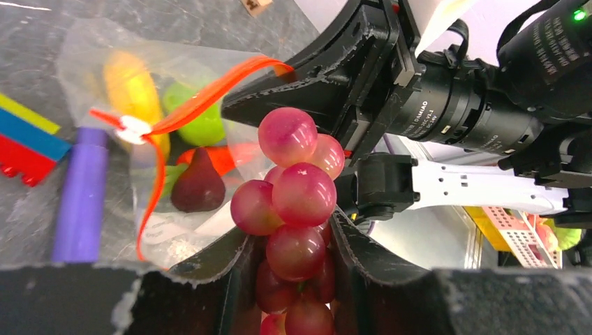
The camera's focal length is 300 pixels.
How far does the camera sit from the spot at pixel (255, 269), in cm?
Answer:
8.4 centimetres.
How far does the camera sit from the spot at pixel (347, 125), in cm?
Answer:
18.3 centimetres.
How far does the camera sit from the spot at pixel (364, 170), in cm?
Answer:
40.1 centimetres.
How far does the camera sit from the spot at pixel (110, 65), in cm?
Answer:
32.3 centimetres.
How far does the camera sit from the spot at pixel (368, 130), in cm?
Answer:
17.9 centimetres.
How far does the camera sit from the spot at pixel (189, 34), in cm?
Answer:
40.3 centimetres.
